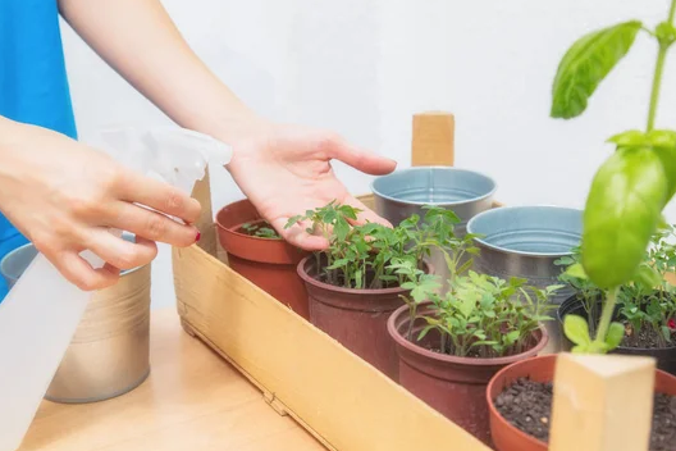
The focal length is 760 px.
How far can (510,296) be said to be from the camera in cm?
71

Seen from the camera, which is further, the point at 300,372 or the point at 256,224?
the point at 256,224

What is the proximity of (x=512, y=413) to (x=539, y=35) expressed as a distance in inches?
40.1

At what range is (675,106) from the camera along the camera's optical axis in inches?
47.6

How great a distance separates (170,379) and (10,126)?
1.07 feet

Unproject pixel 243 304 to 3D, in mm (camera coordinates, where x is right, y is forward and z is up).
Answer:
(-103, 837, -86)

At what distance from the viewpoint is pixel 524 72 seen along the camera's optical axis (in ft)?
4.83

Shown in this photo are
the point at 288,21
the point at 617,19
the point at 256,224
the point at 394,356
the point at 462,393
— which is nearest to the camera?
the point at 462,393

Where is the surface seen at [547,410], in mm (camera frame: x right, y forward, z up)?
(154, 563, -136)

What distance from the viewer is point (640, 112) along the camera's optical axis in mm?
1262

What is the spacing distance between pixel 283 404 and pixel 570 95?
0.44 metres

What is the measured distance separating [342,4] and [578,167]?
74 cm

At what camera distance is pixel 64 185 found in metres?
0.68

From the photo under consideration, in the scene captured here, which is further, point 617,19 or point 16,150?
point 617,19

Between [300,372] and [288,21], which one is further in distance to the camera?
[288,21]

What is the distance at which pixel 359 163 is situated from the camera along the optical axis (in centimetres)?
95

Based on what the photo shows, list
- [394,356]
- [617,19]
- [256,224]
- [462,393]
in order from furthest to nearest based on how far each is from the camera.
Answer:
[617,19]
[256,224]
[394,356]
[462,393]

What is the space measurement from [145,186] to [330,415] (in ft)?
0.88

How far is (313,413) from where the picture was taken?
0.73 m

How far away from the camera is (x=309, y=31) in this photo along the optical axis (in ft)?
5.90

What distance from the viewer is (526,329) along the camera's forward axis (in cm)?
66

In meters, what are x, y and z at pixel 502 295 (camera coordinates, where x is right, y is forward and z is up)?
(0.15, 0.67, -0.06)

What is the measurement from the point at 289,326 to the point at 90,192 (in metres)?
0.23
